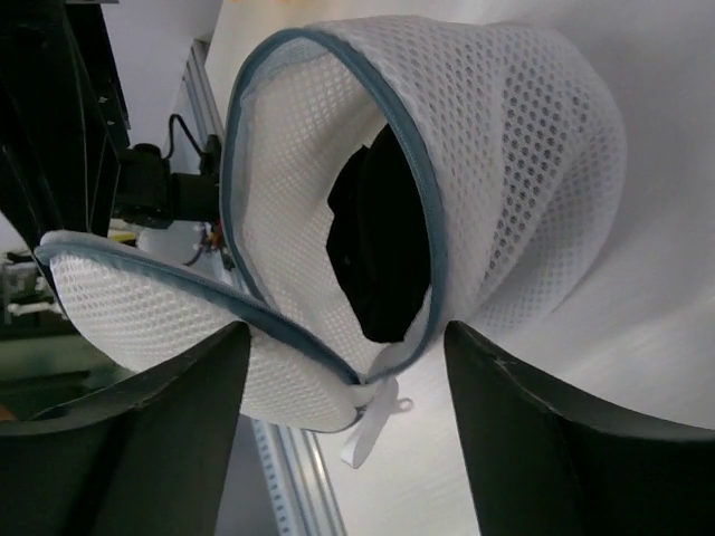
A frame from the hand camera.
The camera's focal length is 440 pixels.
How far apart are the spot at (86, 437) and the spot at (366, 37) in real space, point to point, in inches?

~4.3 in

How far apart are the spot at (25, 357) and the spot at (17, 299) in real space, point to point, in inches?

~94.9 in

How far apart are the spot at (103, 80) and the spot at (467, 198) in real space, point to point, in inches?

~6.2 in

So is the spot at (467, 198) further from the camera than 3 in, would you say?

yes

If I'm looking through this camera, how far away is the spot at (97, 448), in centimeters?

Roughly 6.2 cm from the viewpoint.

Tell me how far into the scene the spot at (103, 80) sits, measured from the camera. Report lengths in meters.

Depth: 0.178 m.

